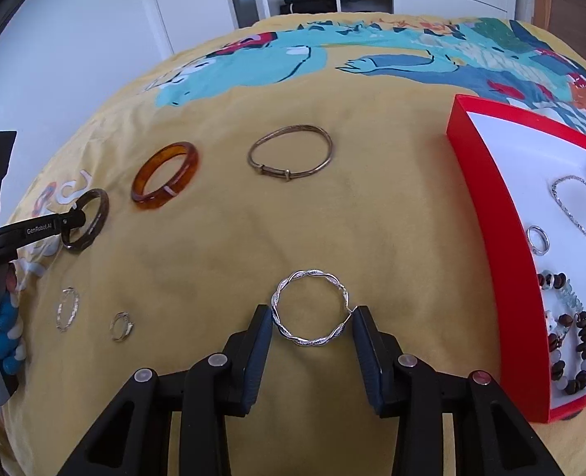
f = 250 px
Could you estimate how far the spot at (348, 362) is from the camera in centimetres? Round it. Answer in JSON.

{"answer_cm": 10}

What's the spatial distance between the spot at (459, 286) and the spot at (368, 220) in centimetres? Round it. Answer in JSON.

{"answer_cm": 6}

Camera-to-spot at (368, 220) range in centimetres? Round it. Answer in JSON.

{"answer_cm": 14}

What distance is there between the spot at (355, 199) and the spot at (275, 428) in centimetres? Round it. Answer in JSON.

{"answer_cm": 13}

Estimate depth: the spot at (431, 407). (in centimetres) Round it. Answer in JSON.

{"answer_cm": 5}

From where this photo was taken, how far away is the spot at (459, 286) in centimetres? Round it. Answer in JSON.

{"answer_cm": 10}

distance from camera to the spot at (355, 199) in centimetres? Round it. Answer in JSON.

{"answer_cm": 15}

